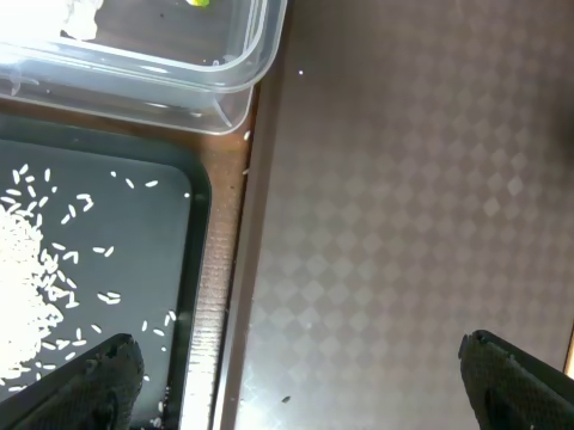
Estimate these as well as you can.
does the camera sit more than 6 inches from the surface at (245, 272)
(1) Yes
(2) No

(1) Yes

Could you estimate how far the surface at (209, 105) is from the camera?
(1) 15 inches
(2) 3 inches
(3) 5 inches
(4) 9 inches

(4) 9 inches

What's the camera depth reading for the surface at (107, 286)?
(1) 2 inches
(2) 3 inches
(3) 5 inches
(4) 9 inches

(4) 9 inches

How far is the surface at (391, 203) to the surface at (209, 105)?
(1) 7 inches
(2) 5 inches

(2) 5 inches

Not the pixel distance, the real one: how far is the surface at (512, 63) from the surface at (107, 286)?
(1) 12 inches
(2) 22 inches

(1) 12 inches

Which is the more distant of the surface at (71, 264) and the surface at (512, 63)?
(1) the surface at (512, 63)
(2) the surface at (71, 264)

(1) the surface at (512, 63)

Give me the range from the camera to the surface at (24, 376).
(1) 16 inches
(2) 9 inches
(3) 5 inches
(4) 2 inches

(2) 9 inches

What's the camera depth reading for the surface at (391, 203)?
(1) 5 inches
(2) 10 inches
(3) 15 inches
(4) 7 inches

(2) 10 inches

